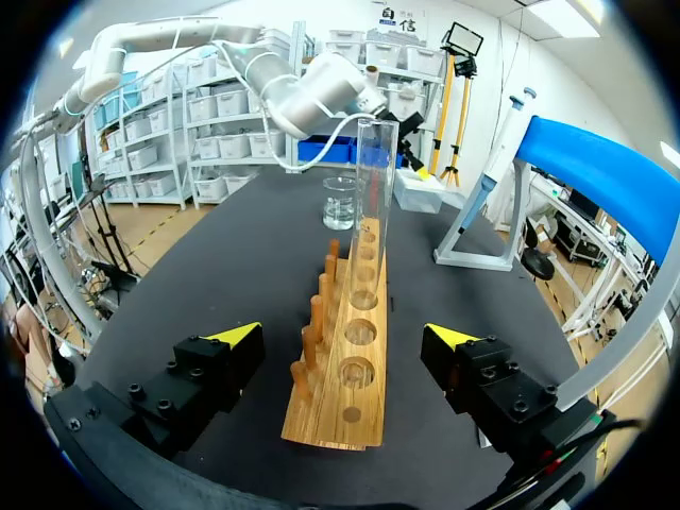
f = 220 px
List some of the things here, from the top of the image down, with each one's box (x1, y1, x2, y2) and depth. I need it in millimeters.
white plastic storage bin: [216, 90, 248, 118]; 1510 mm
white plastic storage bin: [188, 96, 217, 122]; 1498 mm
clear glass beaker: [350, 119, 398, 310]; 96 mm
white plastic storage bin: [248, 130, 285, 157]; 1679 mm
white plastic storage bin: [217, 134, 251, 159]; 1704 mm
blue plastic bin: [299, 135, 353, 164]; 1666 mm
white plastic storage bin: [196, 137, 220, 159]; 1783 mm
white plastic storage bin: [393, 169, 445, 214]; 487 mm
white plastic storage bin: [194, 170, 227, 201]; 1904 mm
white plastic storage bin: [147, 173, 176, 197]; 2056 mm
clear glass beaker: [323, 176, 356, 231]; 389 mm
wooden test tube rack: [282, 235, 387, 450]; 100 mm

